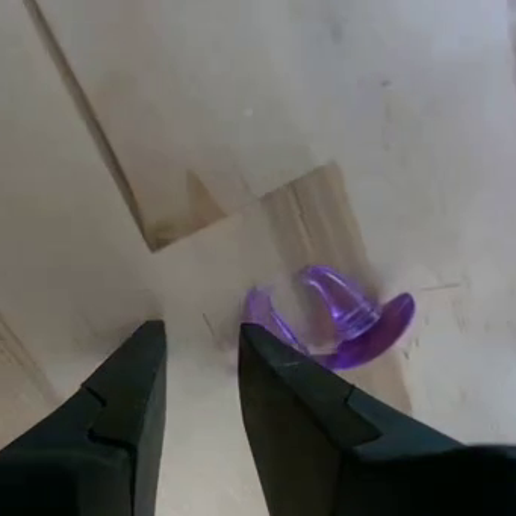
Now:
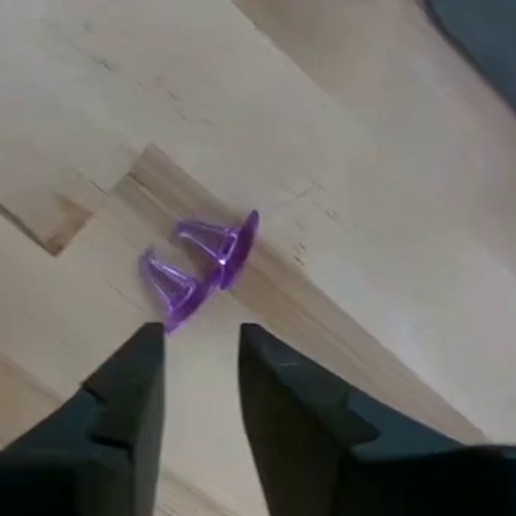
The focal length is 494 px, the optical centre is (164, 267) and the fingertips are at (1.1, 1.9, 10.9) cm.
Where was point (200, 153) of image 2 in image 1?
[378, 192]
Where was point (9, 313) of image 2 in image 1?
[58, 301]
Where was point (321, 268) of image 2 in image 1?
[423, 372]
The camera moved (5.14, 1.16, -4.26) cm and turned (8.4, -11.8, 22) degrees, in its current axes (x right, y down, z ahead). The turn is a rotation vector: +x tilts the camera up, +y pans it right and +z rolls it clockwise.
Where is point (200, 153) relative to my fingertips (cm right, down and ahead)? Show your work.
In image 1: (378, 192)
Lens distortion: small
Corrected for the turn = (378, 192) rotated by (-8.4, 11.8, -22) degrees = (467, 158)
Shift in x = 467 − 200 = 267 px
Pixels from centre = 467 − 164 = 303 px
Depth = (focal length × move right − pixels from centre × move ahead) ÷ shift = (494 × 5.14 − 303 × (-4.26)) ÷ 267 = (2539.16 − (-1290.78)) ÷ 267 = 3829.94 ÷ 267 = 14.3 cm
Right of the camera = (x − centre x) × depth ÷ focal length = (200 − 164) × 14.3 ÷ 494 = 1.0 cm
Down from the camera = (y − centre y) × depth ÷ focal length = (153 − 267) × 14.3 ÷ 494 = -3.3 cm
From the fingertips = (right, down, depth) − fingertips = (1.0, -3.3, 14.3) − (1.1, 1.9, 10.9) = (-0.1, -5.2, 3.4) cm
Would closing now pinch that exact spot? no
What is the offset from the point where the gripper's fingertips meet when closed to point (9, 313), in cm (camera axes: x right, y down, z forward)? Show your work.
In image 1: (58, 301)
Lens distortion: small
Corrected for the turn = (58, 301) rotated by (-8.4, 11.8, -22) degrees = (192, 391)
Shift in x = 192 − 9 = 183 px
Pixels from centre = 192 − 164 = 28 px
Depth = (focal length × move right − pixels from centre × move ahead) ÷ shift = (494 × 5.14 − 28 × (-4.26)) ÷ 183 = (2539.16 − (-119.28)) ÷ 183 = 2658.44 ÷ 183 = 14.5 cm
Right of the camera = (x − centre x) × depth ÷ focal length = (9 − 164) × 14.5 ÷ 494 = -4.5 cm
Down from the camera = (y − centre y) × depth ÷ focal length = (313 − 267) × 14.5 ÷ 494 = 1.4 cm
From the fingertips = (right, down, depth) − fingertips = (-4.5, 1.4, 14.5) − (1.1, 1.9, 10.9) = (-5.6, -0.5, 3.6) cm
Would closing now pinch that exact spot? no
